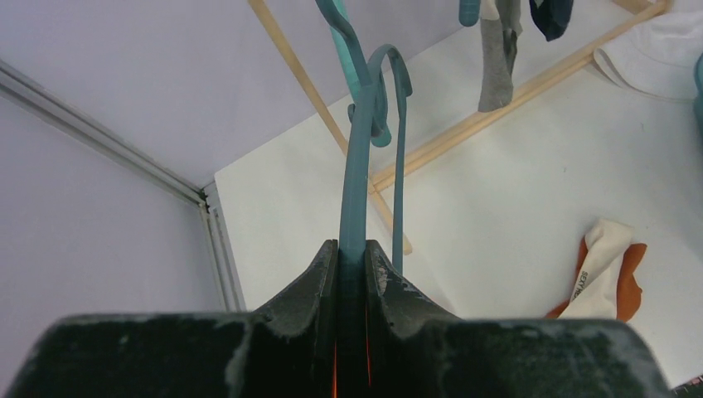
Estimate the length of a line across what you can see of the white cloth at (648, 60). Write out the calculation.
True size: about 12.4 cm
Endpoints: (648, 21), (648, 95)
Apparent size = 95 - 21 = 74 px
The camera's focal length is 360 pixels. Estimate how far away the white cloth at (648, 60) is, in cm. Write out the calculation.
Depth = focal length * true size / apparent size = 360 * 12.4 / 74 = 60.3 cm
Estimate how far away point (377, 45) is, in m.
0.721
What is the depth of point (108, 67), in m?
0.558
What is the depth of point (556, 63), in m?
0.623
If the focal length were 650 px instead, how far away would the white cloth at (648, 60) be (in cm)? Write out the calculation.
Depth = focal length * true size / apparent size = 650 * 12.4 / 74 = 108.9 cm
